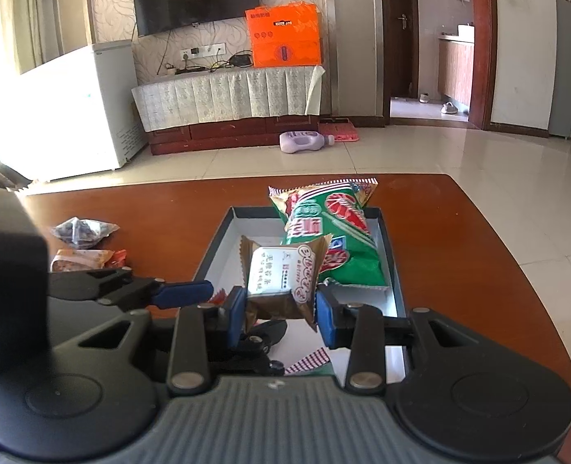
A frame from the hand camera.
Query: Can you tell how far the spot at (457, 1) is from the camera? In m, please.
Result: 2.35 meters
Query: Can you tell how far the spot at (261, 28) is from the camera? In m, please.
Result: 1.46 meters
Query: Can you tell how far the spot at (74, 183) is from the camera? In m, please.
Result: 1.76 meters
Query: Can you tell how far the spot at (351, 235) is from the camera? In m, please.
Result: 0.25 meters
Query: Can you tell how far the spot at (106, 255) is from the camera? In m, please.
Result: 0.32 meters
Query: Can you tell how far the spot at (317, 60) is from the camera? In m, please.
Result: 1.56 meters
Query: Please tell me the depth of the spot at (58, 125) as seen from the camera. In m, please.
Result: 1.55 meters
